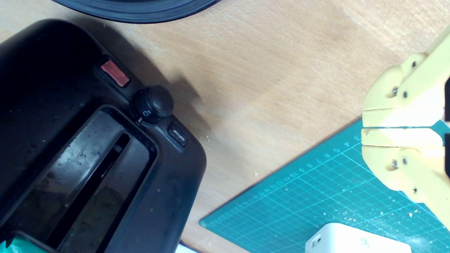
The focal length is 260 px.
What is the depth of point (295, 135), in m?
0.33
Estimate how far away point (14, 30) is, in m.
0.34
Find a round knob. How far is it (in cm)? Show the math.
Pixel: (152, 99)
Opposite edges: (137, 111), (170, 95)
Size in pixels = sqrt((170 - 137)^2 + (111 - 95)^2) = 37 px
Actual size ≈ 3.9 cm
Distance = focal length * actual size / size in pixels = 260 * 3.9 / 37 = 27.4 cm
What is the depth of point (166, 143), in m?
0.29
